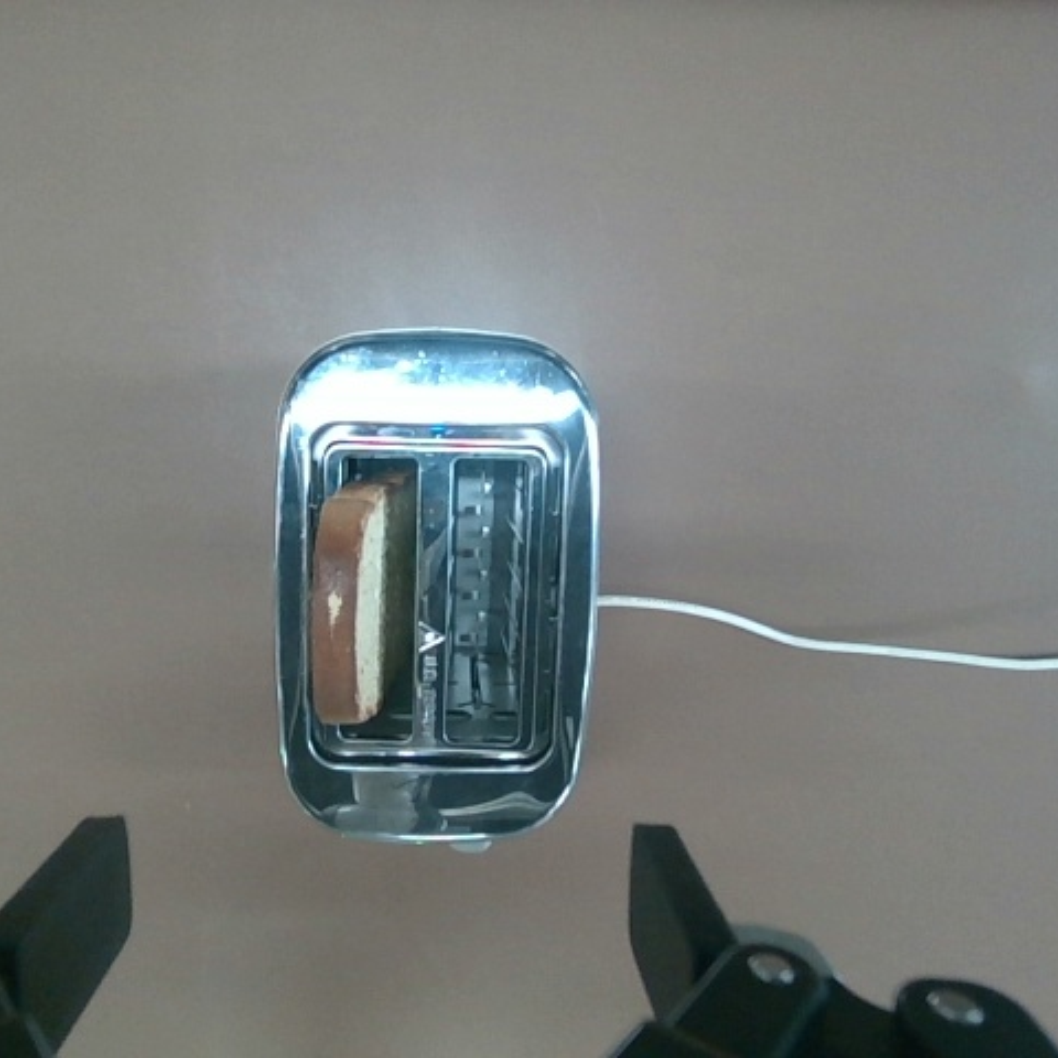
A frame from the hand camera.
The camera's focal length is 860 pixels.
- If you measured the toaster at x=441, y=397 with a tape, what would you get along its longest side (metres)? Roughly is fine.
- Around 0.25 m
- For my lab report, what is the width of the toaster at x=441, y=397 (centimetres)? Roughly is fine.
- Around 15 cm
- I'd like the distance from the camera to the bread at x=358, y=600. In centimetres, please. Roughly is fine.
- Around 36 cm
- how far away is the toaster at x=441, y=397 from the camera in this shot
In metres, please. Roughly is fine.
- Around 0.39 m
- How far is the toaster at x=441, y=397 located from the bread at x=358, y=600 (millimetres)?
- Around 103 mm
